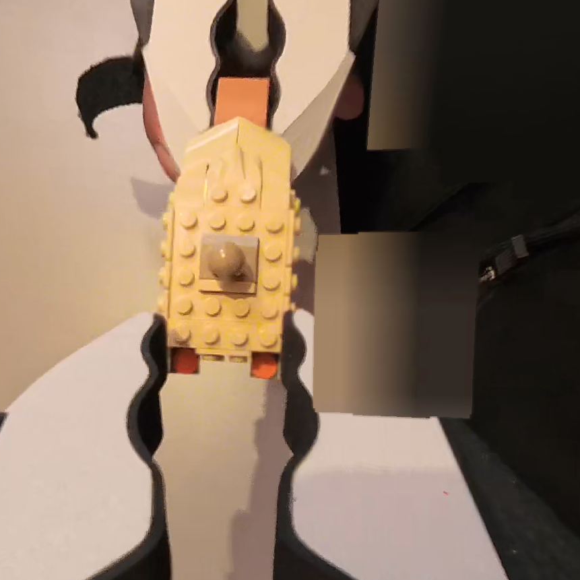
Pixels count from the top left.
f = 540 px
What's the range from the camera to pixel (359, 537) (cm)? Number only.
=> 6.9
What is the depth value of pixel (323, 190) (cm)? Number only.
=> 32.9
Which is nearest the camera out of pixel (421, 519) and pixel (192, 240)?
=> pixel (421, 519)
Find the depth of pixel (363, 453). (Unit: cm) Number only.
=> 8.5
